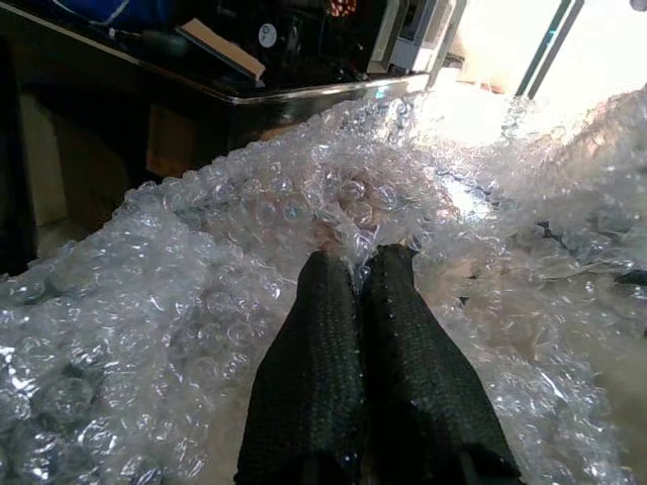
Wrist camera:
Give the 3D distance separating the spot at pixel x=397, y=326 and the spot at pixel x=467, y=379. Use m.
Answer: 0.013 metres
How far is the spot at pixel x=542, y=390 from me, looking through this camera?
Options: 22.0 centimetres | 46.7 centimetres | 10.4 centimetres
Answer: 10.4 centimetres
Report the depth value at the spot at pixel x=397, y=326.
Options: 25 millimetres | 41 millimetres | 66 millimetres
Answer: 66 millimetres
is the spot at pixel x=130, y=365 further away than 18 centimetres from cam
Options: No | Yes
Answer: No
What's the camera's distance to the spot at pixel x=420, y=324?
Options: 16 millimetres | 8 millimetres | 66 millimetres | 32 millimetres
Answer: 66 millimetres
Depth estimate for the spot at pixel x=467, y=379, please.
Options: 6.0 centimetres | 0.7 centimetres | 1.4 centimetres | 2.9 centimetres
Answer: 6.0 centimetres
